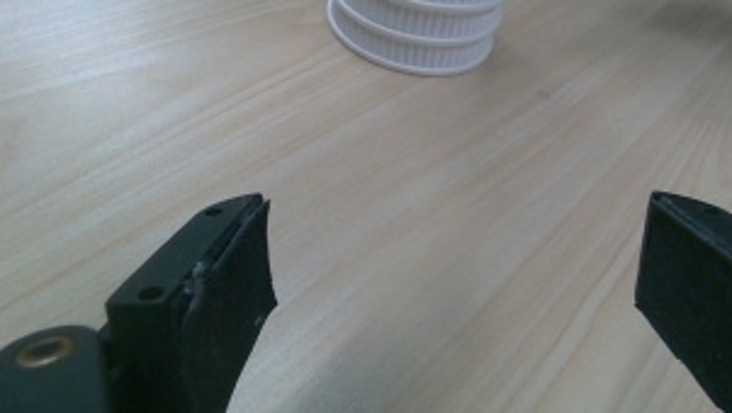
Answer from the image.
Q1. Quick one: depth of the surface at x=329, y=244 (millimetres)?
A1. 163 millimetres

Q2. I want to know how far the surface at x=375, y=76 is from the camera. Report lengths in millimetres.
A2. 218 millimetres

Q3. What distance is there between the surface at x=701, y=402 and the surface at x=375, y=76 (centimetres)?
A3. 16.1 centimetres

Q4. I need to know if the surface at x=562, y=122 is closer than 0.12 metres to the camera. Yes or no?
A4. No

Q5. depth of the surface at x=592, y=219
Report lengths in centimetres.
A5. 18.3 centimetres

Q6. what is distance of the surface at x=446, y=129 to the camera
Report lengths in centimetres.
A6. 20.3 centimetres

